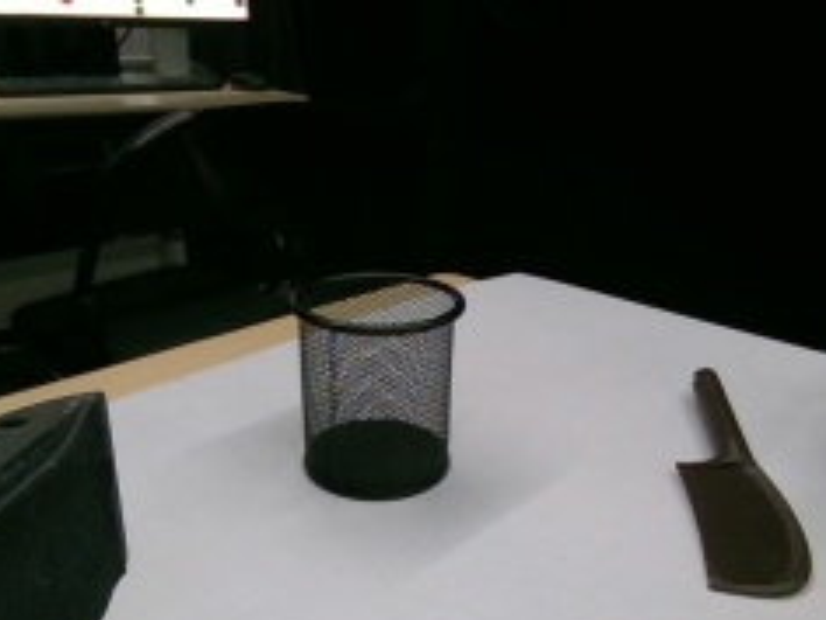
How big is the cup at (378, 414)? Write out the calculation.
Actual size ≈ 12.6 cm
Opposite edges: (378, 274), (378, 499)
Size in the image = 499 − 274 = 225 px
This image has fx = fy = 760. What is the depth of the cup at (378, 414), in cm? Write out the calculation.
Distance = focal length × actual size / size in the image = 760 × 12.6 / 225 = 42.6 cm
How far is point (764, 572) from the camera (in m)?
0.35
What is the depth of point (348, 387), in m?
0.38
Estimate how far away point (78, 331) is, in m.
1.10
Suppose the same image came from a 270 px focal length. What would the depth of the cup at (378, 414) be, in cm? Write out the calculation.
Distance = focal length × actual size / size in the image = 270 × 12.6 / 225 = 15.1 cm
